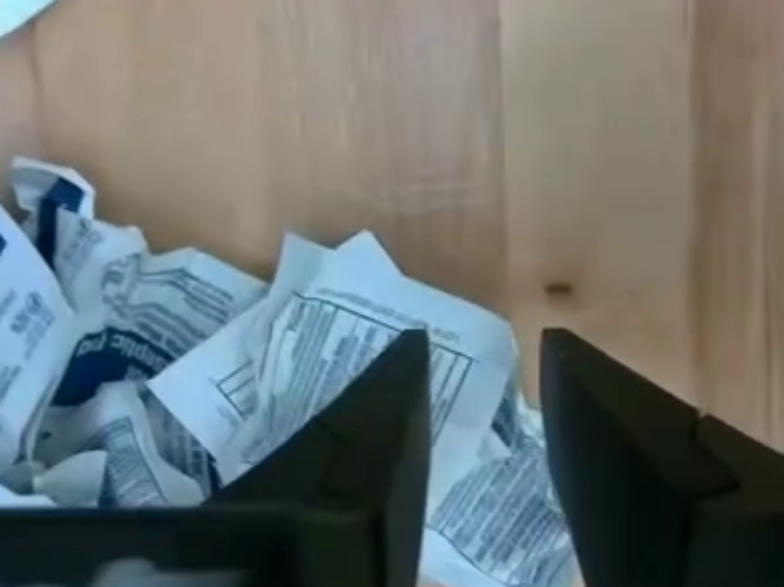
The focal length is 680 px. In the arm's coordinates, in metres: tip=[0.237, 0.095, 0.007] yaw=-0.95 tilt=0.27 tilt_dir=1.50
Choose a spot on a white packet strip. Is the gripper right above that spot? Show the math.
White packet strip: at (105, 424)
Spot straight below the gripper: (509, 337)
Gap right in the image: about -0.074 m
Gap up in the image: about -0.018 m
Image right, in the arm's axes = (cos(yaw), sin(yaw)) = (cos(-0.95), sin(-0.95)) = (0.582, -0.813)
Image up, in the arm's axes = (-sin(yaw), cos(yaw)) = (0.813, 0.582)
Move = gap right * image right + gap up * image up = -0.074 * (0.582, -0.813) + (-0.018) * (0.813, 0.582) = (-0.058, 0.050) m
New position = tip + move = (0.237, 0.095) + (-0.058, 0.050) = (0.179, 0.145) m
Length of the move = sqrt((-0.058)^2 + 0.050^2) = 0.077 m
Lined up (within 0.02 m)? 0.077 >= 0.02, so no
